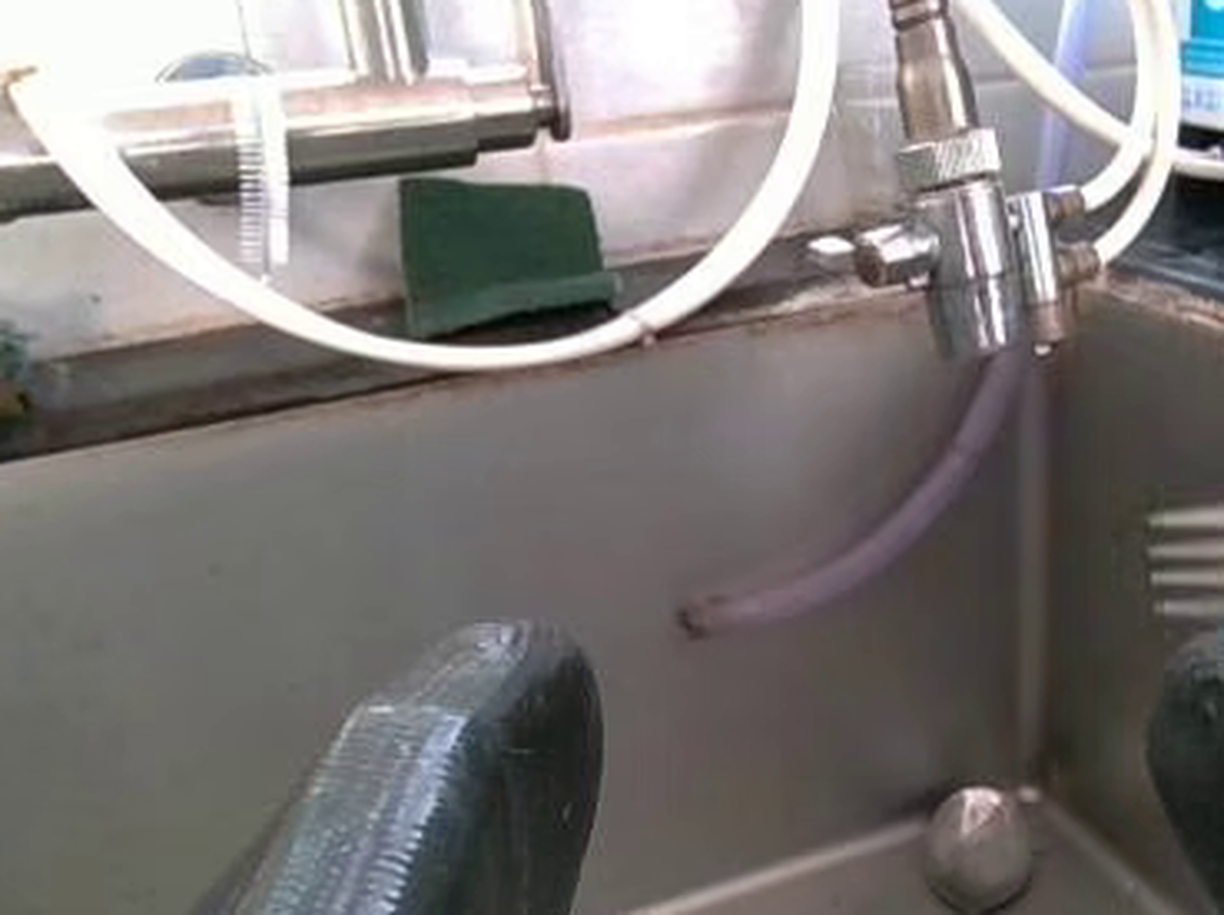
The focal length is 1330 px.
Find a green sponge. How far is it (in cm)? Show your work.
Location: (485, 250)
Edge pixels: (401, 258), (600, 246)
Span in the image = √((600 − 401)² + (258 − 246)²) = 199 px
True span ≈ 6.2 cm
Distance = focal length × true span / span in the image = 1330 × 6.2 / 199 = 41.4 cm
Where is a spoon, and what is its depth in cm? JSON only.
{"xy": [980, 856], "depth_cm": 48.7}
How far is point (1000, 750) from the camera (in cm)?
52.2
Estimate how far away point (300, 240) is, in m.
0.412
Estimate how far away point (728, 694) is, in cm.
46.4
